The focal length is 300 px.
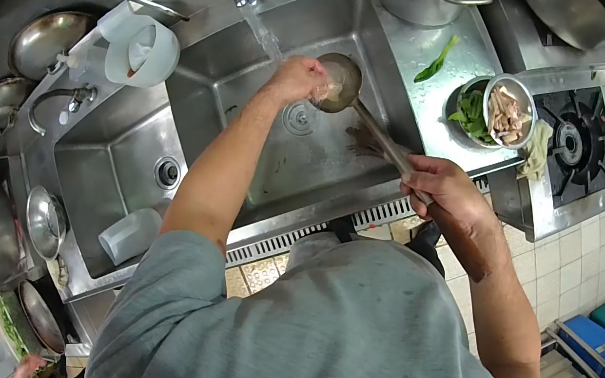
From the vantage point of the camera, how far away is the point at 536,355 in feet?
0.925

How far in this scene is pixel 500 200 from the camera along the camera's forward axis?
0.810m

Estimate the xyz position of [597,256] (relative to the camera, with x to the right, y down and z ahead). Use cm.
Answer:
(221.1, 45.2, 139.3)

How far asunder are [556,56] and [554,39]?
0.138 ft

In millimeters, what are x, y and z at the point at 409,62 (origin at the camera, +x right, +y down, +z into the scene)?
(219, -277, 574)

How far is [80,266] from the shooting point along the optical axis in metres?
0.794

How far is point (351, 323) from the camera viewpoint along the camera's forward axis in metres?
0.248

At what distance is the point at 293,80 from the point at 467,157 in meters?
0.394

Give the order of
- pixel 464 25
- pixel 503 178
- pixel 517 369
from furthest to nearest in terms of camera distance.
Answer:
pixel 503 178 → pixel 464 25 → pixel 517 369

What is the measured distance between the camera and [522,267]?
4.963ft

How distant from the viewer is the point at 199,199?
0.377 meters

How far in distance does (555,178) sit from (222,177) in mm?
784

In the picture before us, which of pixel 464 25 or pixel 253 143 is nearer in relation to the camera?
pixel 253 143

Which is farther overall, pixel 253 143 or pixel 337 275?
pixel 253 143

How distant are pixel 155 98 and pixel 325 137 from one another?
62.3 centimetres

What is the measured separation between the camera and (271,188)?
98.5 cm

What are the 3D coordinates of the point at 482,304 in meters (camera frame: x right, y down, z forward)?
(0.250, 0.160, 0.343)

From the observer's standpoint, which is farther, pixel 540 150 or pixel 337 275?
pixel 540 150

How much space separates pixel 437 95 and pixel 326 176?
1.440ft

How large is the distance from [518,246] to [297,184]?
1.527 meters

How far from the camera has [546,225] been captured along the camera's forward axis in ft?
1.980

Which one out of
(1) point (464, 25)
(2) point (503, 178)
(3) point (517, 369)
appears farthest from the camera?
(2) point (503, 178)

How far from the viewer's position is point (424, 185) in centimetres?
37.2
